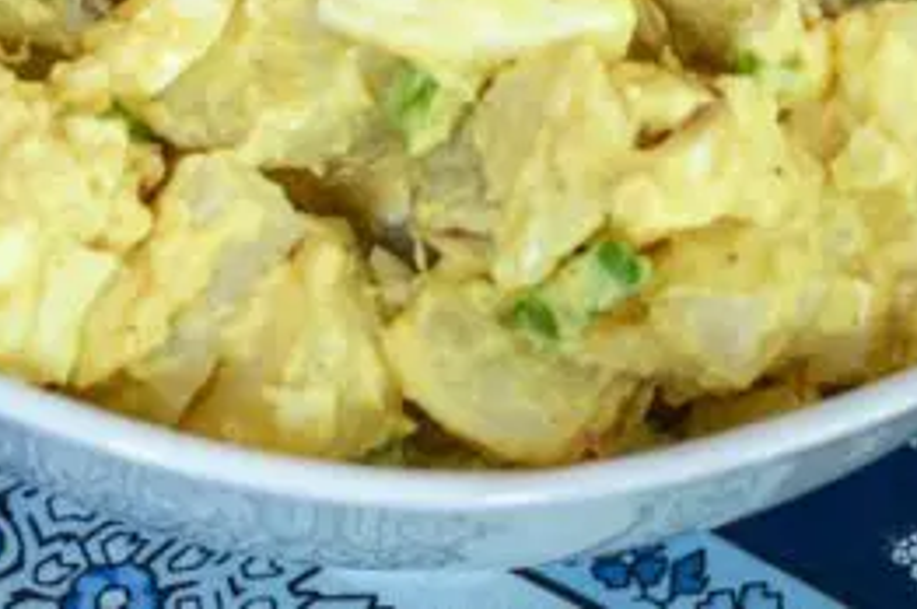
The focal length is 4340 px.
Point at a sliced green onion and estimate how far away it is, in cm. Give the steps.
Position in the image: (582, 292)
Endpoints: (519, 327), (642, 257)
Size in pixels = √((642 - 519)² + (327 - 257)²) = 142 px
True size ≈ 1.6 cm
Depth = focal length × true size / size in pixels = 4340 × 1.6 / 142 = 48.9 cm
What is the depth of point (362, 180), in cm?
50.8
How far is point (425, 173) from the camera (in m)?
0.501
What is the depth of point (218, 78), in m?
0.503
